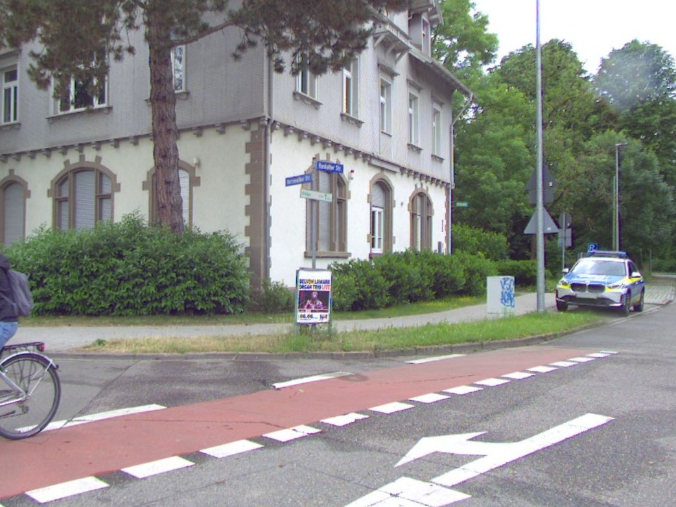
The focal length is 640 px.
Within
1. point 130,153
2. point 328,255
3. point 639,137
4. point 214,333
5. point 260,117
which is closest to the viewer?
point 214,333

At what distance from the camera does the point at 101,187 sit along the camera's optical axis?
18.8 metres

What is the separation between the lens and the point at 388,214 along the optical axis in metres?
24.4

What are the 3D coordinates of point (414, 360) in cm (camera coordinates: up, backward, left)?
(-151, -982, -108)

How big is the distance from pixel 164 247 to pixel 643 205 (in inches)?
1871

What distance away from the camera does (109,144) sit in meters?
18.4

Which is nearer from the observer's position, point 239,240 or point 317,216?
point 239,240

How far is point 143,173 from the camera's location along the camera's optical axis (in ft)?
58.7

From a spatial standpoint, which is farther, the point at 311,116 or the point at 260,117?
the point at 311,116

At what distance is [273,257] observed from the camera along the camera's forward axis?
658 inches

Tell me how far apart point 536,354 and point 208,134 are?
10.0 metres

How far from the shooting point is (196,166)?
17057 millimetres

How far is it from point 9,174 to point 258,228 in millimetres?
10355

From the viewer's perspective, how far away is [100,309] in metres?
12.9

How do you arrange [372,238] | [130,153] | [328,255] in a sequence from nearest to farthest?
[130,153] → [328,255] → [372,238]

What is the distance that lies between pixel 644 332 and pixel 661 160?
4095 cm

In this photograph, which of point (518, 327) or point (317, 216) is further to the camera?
point (317, 216)

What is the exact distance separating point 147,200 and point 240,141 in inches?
137

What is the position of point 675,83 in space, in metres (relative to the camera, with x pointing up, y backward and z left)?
(14.11, -61.76, -28.41)

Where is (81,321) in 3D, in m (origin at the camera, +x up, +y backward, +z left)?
(-1.33, -12.31, 5.14)

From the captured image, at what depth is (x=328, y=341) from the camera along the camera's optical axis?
10606mm

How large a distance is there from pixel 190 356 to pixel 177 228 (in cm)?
546

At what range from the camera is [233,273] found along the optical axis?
13810 mm
